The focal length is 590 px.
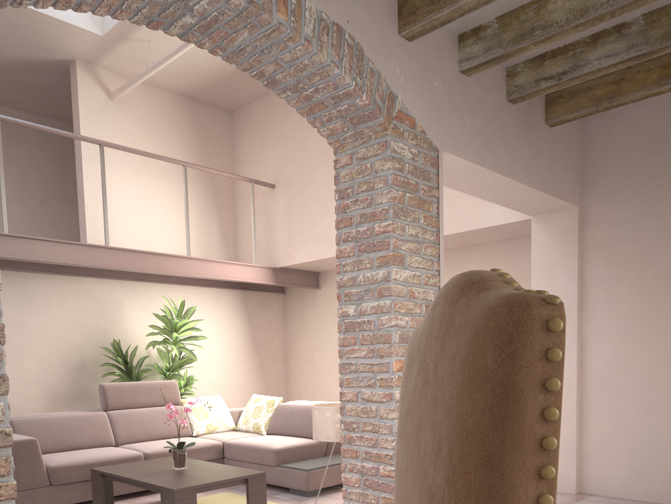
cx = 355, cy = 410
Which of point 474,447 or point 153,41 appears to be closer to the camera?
point 474,447

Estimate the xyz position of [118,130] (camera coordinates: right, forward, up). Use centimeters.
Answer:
(-258, 648, 305)

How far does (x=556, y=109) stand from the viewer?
13.3 ft

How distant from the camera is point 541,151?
13.4 feet

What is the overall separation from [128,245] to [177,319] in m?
1.13

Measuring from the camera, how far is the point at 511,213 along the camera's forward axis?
16.5ft

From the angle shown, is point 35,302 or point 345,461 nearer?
point 345,461

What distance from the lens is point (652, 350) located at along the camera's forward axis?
4.35m

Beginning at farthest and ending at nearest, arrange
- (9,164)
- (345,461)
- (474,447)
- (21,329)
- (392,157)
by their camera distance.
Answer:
1. (9,164)
2. (21,329)
3. (345,461)
4. (392,157)
5. (474,447)

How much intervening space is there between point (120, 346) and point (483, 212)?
3856mm

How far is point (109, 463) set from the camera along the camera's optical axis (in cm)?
477

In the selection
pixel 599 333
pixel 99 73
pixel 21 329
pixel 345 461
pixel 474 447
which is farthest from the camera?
pixel 99 73

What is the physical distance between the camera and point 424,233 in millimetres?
3166

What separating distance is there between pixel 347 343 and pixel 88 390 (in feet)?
13.5

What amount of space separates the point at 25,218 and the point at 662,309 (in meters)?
7.25

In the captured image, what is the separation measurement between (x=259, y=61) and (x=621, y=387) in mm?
3372

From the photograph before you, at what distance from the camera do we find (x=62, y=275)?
19.7 feet

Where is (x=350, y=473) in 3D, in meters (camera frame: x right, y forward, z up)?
(-0.03, 3.31, -0.35)

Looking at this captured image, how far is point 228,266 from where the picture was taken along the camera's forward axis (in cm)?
663

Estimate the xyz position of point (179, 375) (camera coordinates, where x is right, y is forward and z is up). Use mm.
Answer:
(-1827, 6174, 366)

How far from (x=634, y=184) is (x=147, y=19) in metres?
3.49

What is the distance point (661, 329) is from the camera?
14.1 ft

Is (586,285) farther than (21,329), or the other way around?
(21,329)
